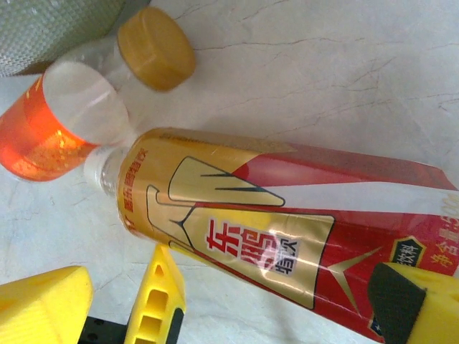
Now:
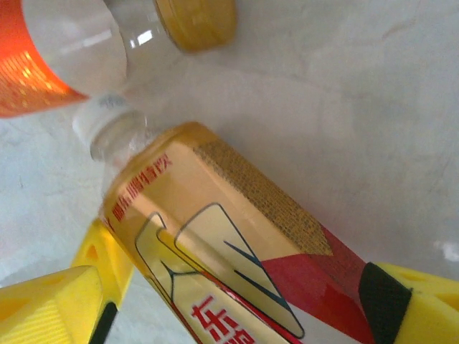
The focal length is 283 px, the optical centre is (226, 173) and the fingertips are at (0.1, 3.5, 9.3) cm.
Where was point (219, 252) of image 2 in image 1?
[200, 184]
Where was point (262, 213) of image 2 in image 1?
[222, 146]
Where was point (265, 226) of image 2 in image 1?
[227, 152]
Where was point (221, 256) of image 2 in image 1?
[203, 185]
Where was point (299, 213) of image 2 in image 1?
[262, 141]
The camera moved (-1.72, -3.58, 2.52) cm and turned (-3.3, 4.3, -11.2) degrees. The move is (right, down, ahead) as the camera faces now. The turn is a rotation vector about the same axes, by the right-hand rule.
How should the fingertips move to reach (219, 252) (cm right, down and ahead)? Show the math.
Match in image 1: (200, 184)
Lens distortion: small
With the camera's turn undone = (200, 184) rotated by (3.3, -4.3, 11.2) degrees = (178, 160)
Shift in y = 160 − 252 = -92 px
Pixels from centre = 160 − 173 = -13 px
Depth = (focal length × move down − pixels from centre × move ahead) ÷ shift = (283 × (-3.58) − (-13) × 2.52) ÷ (-92) = (-1013.14 − (-32.76)) ÷ (-92) = -980.38 ÷ (-92) = 10.7 cm
Right of the camera = (x − centre x) × depth ÷ focal length = (219 − 226) × 10.7 ÷ 283 = -0.3 cm
Down from the camera = (y − centre y) × depth ÷ focal length = (252 − 173) × 10.7 ÷ 283 = 3.0 cm
From the fingertips = (right, down, depth) − fingertips = (-0.3, 3.0, 10.7) − (0.1, 3.5, 9.3) = (-0.4, -0.5, 1.4) cm
Between the fingers? maybe
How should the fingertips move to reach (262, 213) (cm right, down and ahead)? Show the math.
Match in image 1: (222, 146)
Lens distortion: small
With the camera's turn undone = (222, 146) rotated by (3.3, -4.3, 11.2) degrees = (208, 127)
Shift in y = 127 − 213 = -86 px
Pixels from centre = 127 − 173 = -46 px
Depth = (focal length × move down − pixels from centre × move ahead) ÷ shift = (283 × (-3.58) − (-46) × 2.52) ÷ (-86) = (-1013.14 − (-115.92)) ÷ (-86) = -897.22 ÷ (-86) = 10.4 cm
Right of the camera = (x − centre x) × depth ÷ focal length = (262 − 226) × 10.4 ÷ 283 = 1.3 cm
Down from the camera = (y − centre y) × depth ÷ focal length = (213 − 173) × 10.4 ÷ 283 = 1.5 cm
From the fingertips = (right, down, depth) − fingertips = (1.3, 1.5, 10.4) − (0.1, 3.5, 9.3) = (1.2, -2.0, 1.1) cm
Between the fingers? no
